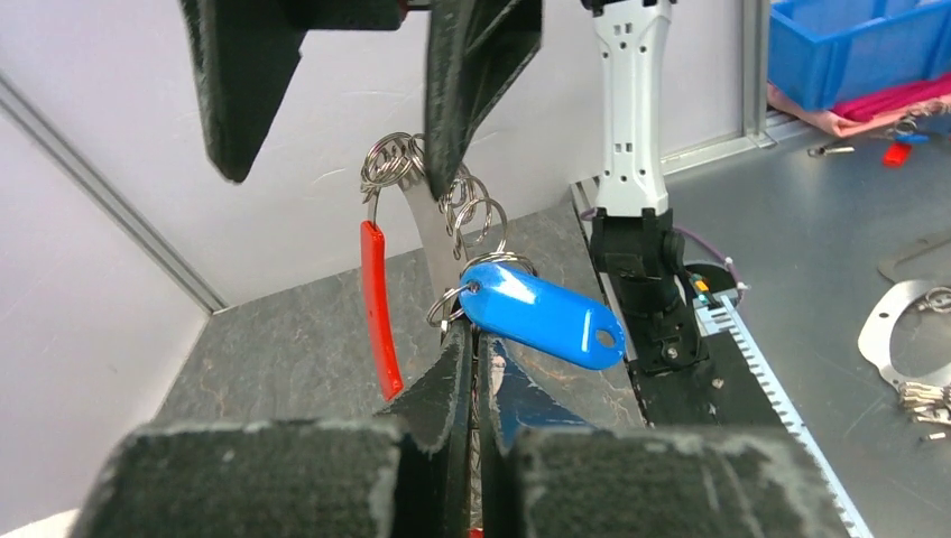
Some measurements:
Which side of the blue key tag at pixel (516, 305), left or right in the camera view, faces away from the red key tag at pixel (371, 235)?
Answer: right
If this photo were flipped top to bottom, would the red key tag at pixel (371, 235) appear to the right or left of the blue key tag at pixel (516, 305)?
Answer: left
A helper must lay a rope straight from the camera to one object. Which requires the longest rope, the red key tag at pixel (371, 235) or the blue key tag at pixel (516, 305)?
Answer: the red key tag
